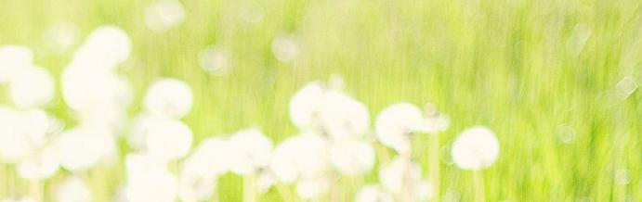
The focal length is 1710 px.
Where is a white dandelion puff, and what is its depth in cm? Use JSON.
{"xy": [398, 125], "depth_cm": 147.2}
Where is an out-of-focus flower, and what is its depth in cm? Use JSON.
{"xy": [85, 147], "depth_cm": 144.5}
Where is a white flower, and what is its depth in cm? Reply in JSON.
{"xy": [299, 157], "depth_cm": 144.3}
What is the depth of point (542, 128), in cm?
170.8
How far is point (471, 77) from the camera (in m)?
1.851
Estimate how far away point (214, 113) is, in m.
1.805
